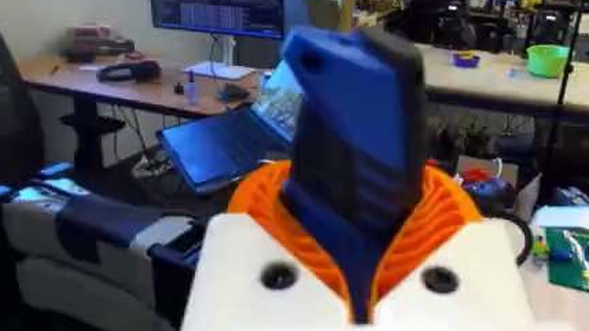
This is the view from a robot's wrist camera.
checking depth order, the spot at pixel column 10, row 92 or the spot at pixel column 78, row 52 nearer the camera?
spot at pixel column 10, row 92
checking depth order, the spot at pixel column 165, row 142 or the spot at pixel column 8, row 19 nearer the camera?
spot at pixel column 165, row 142
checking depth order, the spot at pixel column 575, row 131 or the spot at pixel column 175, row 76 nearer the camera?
spot at pixel column 175, row 76
